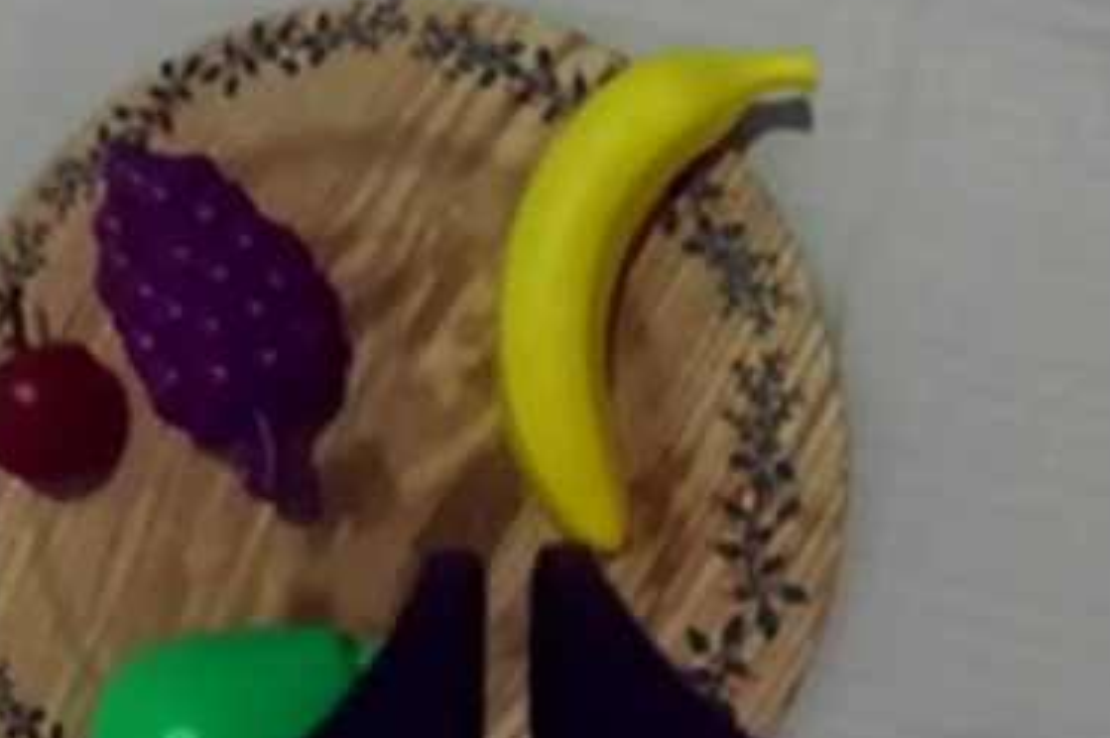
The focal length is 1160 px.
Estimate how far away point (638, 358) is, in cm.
35.6
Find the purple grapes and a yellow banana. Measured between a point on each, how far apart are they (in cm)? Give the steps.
Purple grapes: pixel (224, 313), depth: about 34.0 cm
Yellow banana: pixel (578, 284), depth: about 33.3 cm
Offset in the image plane: about 10.6 cm
Depth offset = 34.0 - 33.3 = 0.7 cm
Distance = sqrt(offset in the image plane^2 + depth offset^2) = sqrt(10.6^2 + 0.7^2) = 10.6 cm
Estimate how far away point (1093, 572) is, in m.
0.302
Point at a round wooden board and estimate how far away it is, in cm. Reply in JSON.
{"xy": [772, 522], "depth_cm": 32.9}
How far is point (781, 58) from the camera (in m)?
0.346
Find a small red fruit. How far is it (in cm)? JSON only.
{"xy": [49, 412], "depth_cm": 36.7}
